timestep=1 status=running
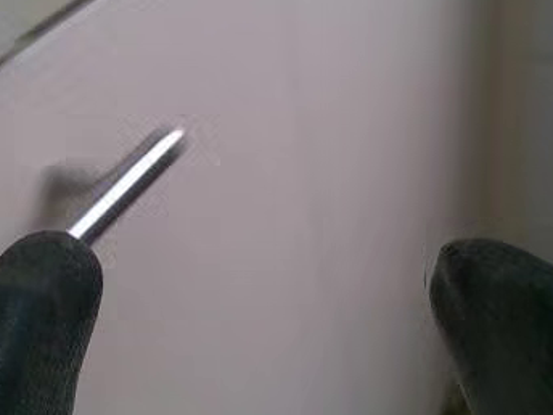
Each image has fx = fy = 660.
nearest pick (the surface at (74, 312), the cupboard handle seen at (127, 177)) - The surface at (74, 312)
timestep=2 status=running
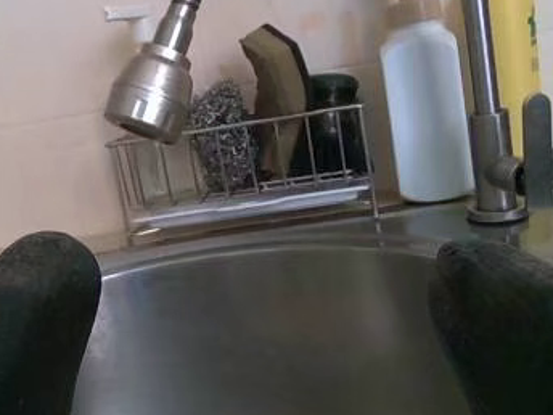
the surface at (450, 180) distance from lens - 490 millimeters
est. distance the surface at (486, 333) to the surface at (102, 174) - 526 millimeters
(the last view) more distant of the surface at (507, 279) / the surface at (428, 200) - The surface at (428, 200)
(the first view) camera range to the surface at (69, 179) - 190 millimeters
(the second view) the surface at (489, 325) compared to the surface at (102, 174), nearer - The surface at (489, 325)
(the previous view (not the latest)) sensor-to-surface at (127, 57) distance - 200 millimeters
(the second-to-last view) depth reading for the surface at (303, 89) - 313 millimeters
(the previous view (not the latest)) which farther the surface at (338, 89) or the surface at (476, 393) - The surface at (338, 89)
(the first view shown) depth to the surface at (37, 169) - 179 millimeters
